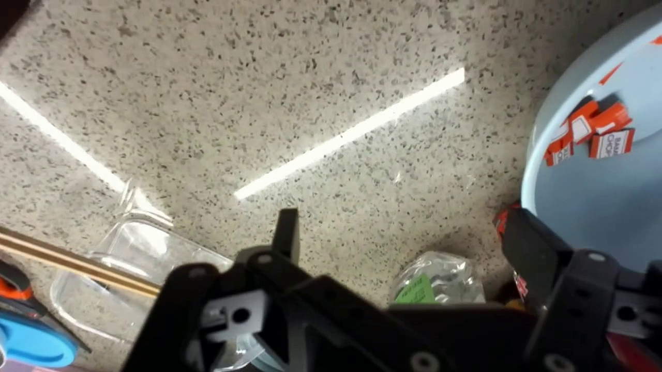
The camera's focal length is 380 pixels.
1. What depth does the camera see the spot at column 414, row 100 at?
10.5in
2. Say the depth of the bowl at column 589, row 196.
10.9in
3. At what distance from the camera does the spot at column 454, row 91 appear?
10.3in
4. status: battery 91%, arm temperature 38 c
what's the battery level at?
91%
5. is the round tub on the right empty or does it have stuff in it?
it has a few small red and white packets in it.
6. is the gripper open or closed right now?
it's open, with a wide gap between the two fingers.
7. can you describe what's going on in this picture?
a black gripper is held over a speckled countertop with bright streaks of light reflecting off it. there's a pale blue round tub with small red and white packets on the right, and a clear plastic container with wooden sticks across it on the left. something blue and a tool with orange and black parts are in the bottom left corner.
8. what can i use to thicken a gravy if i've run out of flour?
cornstarch mixed with cold water
